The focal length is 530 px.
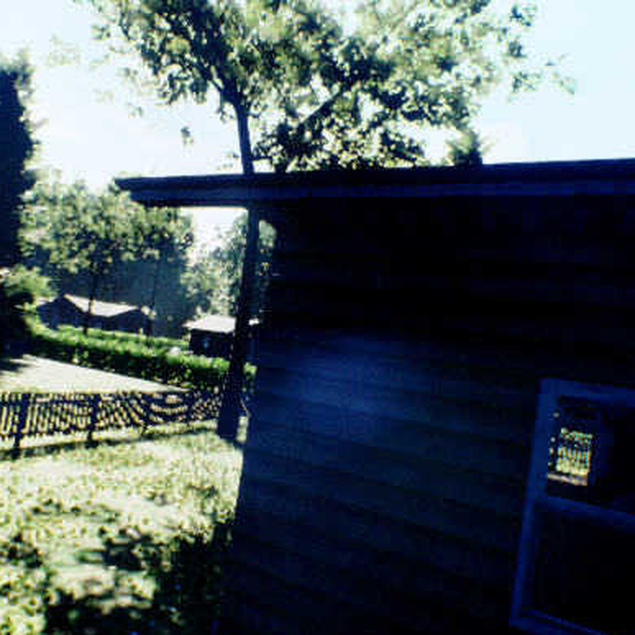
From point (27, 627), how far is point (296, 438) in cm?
408

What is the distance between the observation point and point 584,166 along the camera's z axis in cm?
245

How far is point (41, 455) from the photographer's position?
39.3 feet

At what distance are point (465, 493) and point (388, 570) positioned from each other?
2.61 ft

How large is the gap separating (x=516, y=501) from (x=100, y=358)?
125ft

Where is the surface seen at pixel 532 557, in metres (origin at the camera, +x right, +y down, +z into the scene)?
(1.34, 1.54, 3.55)

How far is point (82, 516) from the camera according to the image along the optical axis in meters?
8.82

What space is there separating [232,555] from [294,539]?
1.99ft

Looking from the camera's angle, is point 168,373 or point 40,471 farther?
point 168,373

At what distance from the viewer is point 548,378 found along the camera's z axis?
360cm

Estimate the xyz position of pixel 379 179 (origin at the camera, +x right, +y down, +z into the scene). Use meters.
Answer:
(0.30, -0.71, 2.83)

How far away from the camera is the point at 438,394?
3.84 m

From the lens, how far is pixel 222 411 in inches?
735

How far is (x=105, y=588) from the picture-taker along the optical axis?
656cm

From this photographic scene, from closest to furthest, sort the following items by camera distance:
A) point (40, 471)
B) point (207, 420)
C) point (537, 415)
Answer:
point (537, 415), point (40, 471), point (207, 420)

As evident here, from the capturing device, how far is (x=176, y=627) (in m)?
5.99

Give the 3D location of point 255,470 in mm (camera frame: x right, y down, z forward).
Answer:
(-535, 1269, 4284)

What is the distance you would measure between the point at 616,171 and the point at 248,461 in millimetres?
3193

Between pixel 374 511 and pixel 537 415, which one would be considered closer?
pixel 537 415

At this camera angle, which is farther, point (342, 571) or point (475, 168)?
point (342, 571)

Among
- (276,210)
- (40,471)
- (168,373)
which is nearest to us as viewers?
(276,210)

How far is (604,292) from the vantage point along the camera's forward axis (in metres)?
3.56

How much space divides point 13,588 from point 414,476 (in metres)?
5.47
